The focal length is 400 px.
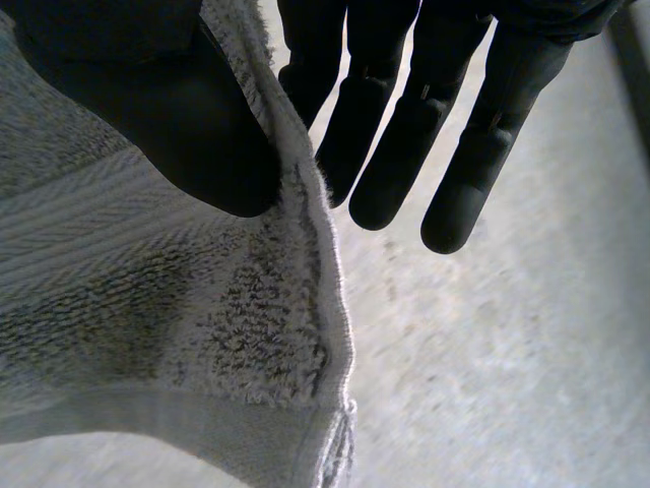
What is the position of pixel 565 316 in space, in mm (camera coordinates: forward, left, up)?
(773, -474, -148)

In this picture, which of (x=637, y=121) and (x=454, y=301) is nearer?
(x=454, y=301)

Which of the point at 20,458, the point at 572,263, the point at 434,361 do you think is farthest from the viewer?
the point at 572,263

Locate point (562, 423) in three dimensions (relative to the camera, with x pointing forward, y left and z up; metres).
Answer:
(0.746, -0.453, -0.344)

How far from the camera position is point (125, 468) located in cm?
47.5

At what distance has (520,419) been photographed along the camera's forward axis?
0.703 meters

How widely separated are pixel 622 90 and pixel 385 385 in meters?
0.875

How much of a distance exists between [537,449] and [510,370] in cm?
15.9

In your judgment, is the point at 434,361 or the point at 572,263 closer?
the point at 434,361

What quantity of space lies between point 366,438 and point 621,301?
0.656 metres

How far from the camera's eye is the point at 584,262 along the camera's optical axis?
811 millimetres

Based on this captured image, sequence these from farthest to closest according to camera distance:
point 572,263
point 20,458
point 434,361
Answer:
point 572,263
point 434,361
point 20,458

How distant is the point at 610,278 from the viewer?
84.0cm

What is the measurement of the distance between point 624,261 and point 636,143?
0.283 metres

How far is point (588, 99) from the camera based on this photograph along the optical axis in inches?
33.74

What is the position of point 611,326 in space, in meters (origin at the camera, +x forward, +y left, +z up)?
(0.828, -0.607, -0.180)

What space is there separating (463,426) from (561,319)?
300 millimetres

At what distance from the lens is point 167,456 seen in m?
0.497

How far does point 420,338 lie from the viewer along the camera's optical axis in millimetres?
631

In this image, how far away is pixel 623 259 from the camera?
86.4 centimetres

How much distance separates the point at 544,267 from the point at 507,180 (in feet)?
0.606

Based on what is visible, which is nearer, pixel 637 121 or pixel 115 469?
pixel 115 469

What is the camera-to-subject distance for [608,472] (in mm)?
788
